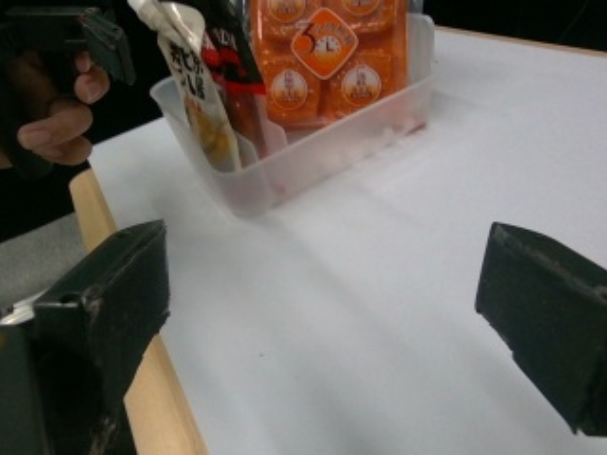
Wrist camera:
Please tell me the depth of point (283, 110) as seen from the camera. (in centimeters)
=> The depth is 40.3 cm.
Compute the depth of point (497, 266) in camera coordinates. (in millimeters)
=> Roughly 85 mm.
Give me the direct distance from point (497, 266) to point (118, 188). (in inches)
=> Looks like 16.6 in.
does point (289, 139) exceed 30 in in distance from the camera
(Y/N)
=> N
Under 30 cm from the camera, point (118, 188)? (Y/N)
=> N
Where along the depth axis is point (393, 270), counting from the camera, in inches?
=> Somewhere near 10.8 in.
